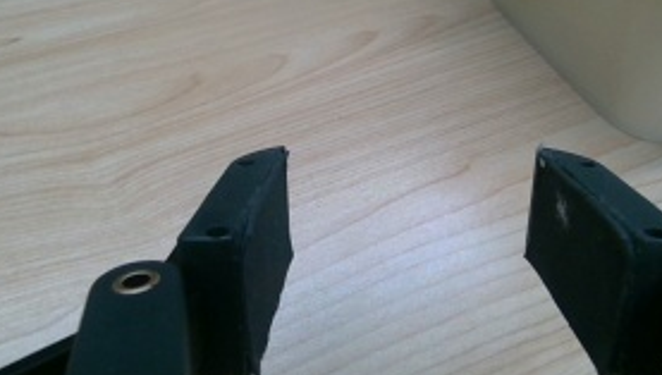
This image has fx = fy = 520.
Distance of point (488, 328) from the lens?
18.0 cm.
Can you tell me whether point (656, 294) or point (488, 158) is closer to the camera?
Point (656, 294).
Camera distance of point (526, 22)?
26.3 cm.
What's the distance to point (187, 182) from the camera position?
21.2 cm.
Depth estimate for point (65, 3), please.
27.5 cm.
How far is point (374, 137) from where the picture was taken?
22.7 cm.
